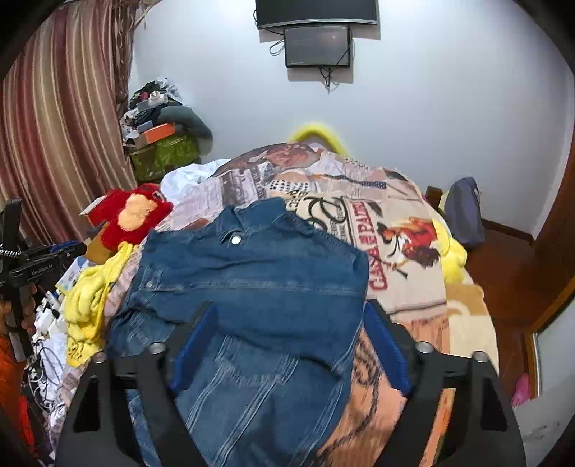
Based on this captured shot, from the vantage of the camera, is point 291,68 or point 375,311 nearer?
point 375,311

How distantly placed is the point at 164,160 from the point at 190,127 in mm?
336

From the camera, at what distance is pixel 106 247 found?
53.8 cm

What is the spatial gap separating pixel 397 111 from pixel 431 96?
0.27m

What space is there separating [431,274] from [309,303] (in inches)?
10.35

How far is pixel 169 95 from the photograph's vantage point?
1.30m

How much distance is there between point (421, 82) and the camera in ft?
2.94

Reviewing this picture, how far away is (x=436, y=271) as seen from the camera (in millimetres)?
375

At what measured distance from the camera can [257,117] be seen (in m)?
1.41

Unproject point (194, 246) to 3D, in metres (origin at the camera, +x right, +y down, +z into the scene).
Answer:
(-0.216, 0.010, 0.471)

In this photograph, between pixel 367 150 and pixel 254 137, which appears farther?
pixel 254 137

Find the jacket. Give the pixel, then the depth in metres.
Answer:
(259, 273), 0.377 metres

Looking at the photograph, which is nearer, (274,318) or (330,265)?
(274,318)

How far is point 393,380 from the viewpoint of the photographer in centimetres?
6.7

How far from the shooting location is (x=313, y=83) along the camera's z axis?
1142 millimetres

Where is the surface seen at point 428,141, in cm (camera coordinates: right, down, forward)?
(90.7, -65.9, 112.9)

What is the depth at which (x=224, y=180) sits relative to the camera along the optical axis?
0.69 metres

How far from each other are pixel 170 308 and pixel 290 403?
0.933 ft

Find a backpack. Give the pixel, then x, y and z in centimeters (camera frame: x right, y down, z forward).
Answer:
(464,212), at (111.7, -19.0, 108.0)
